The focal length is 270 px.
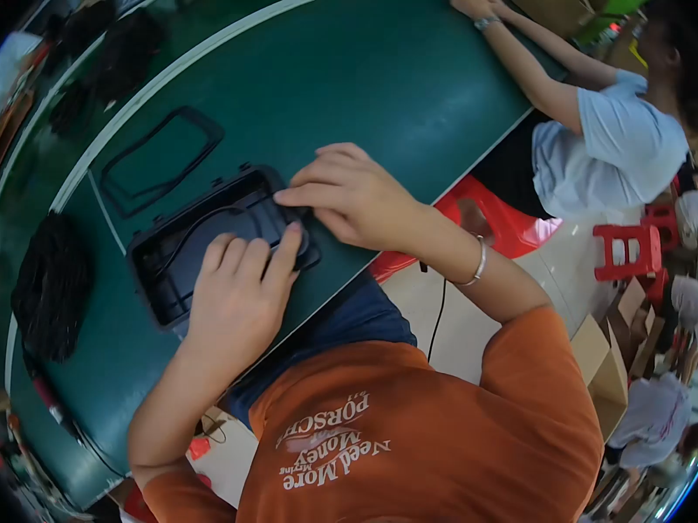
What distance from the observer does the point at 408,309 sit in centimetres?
105.9

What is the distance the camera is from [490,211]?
2.188 feet

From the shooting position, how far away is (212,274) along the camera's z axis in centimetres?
19.1

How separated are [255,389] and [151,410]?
24.9cm

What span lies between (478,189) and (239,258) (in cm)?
64.7

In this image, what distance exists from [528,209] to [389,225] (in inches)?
20.95

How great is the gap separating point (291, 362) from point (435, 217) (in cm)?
33.7

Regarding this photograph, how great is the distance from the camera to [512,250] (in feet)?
2.11

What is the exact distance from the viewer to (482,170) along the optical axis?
1.948 feet

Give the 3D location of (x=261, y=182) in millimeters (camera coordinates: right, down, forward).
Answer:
(-90, -82, 258)

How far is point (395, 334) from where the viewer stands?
0.47 meters

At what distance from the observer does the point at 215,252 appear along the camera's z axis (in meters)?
0.20

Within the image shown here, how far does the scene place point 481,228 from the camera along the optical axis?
1.04 meters

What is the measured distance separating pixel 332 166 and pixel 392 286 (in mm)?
843

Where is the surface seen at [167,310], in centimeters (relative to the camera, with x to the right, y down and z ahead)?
(-18.8, 5.1, 22.8)

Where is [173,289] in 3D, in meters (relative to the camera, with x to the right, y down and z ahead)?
(-0.185, 0.029, 0.236)

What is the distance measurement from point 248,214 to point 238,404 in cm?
39.2

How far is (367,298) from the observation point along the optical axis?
1.591 ft
